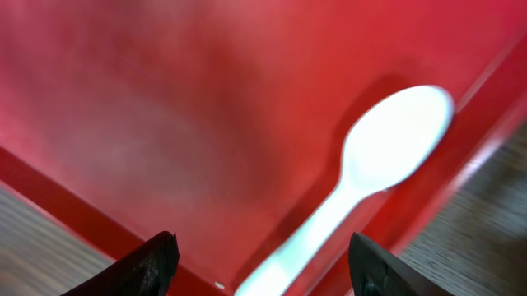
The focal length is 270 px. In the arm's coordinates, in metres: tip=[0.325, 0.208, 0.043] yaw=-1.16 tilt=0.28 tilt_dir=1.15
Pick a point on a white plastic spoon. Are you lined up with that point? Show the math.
White plastic spoon: at (396, 134)
Going straight down, the gripper lands at: (280, 189)
Offset right in the picture ≈ 0.052 m
Offset up in the picture ≈ 0.035 m
Picture right, in the arm's axes = (cos(yaw), sin(yaw)) = (cos(-1.16), sin(-1.16)) = (0.399, -0.917)
Picture up, in the arm's axes = (-sin(yaw), cos(yaw)) = (0.917, 0.399)
Move = offset right × picture right + offset up × picture up = 0.052 × (0.399, -0.917) + 0.035 × (0.917, 0.399) = (0.053, -0.034) m
Goal = tip + move = (0.325, 0.208) + (0.053, -0.034) = (0.378, 0.174) m
Distance to move = √(0.053² + (-0.034)²) = 0.063 m
Lined up (within 0.02 m)? 0.063 ≥ 0.02, so no
